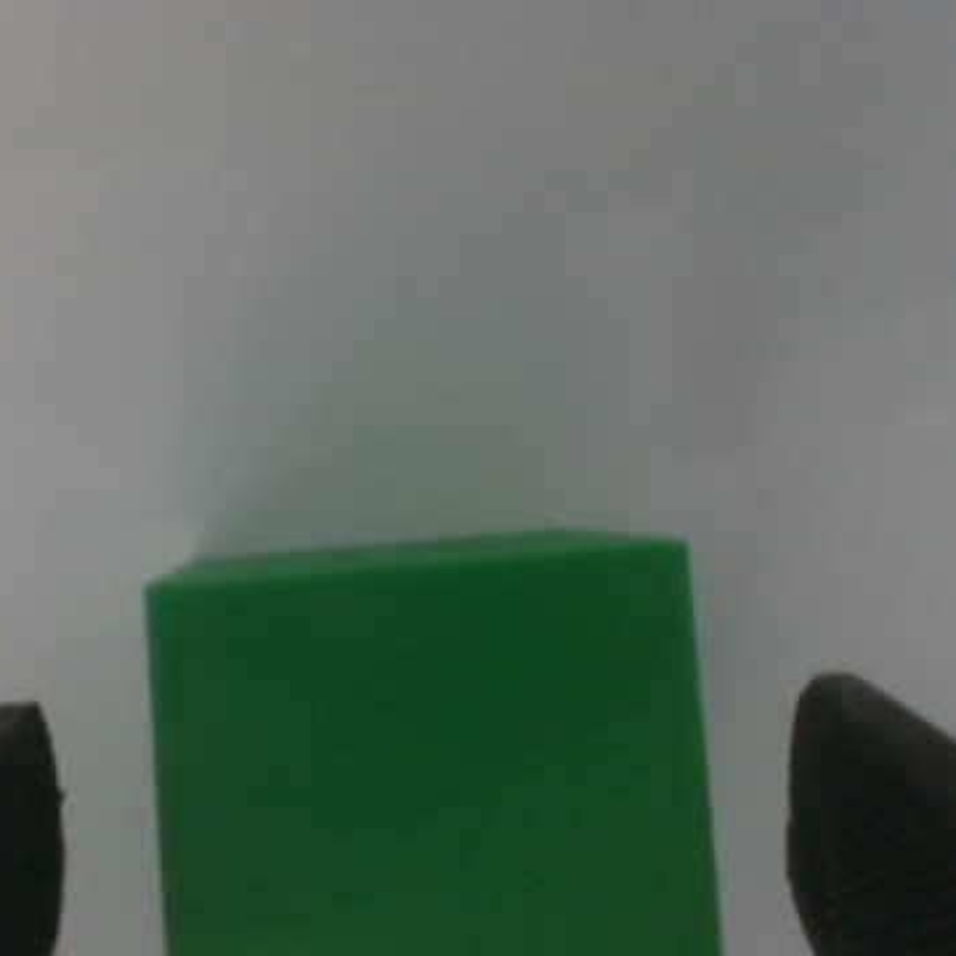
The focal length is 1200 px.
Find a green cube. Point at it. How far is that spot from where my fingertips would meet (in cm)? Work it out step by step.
Where the fingertips would meet: pixel (446, 772), depth ≈ 11.9 cm
Green cube: pixel (428, 707), depth ≈ 11.6 cm
Ahead = object depth - fingertip depth = 11.6 - 11.9 = -0.3 cm
Right of the fingertips ≈ -0.2 cm
Down from the fingertips ≈ -0.7 cm
Distance = sqrt(ahead^2 + right^2 + down^2) = sqrt((-0.3)^2 + (-0.2)^2 + (-0.7)^2) = 0.8 cm
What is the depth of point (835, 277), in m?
0.173
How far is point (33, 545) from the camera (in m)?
0.163
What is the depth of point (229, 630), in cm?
11.5
